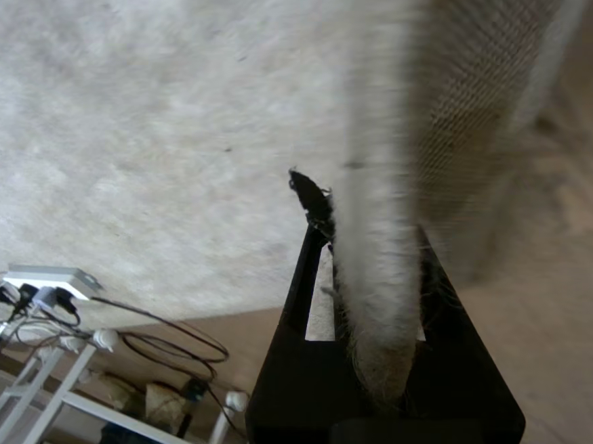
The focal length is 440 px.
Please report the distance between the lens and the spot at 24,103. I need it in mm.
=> 489 mm
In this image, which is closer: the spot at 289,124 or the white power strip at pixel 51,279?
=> the spot at 289,124
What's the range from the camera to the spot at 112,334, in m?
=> 1.177 m
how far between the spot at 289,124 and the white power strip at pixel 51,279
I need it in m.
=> 0.695 m
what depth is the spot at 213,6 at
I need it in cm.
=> 31.3 cm
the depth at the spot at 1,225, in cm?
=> 79.7 cm
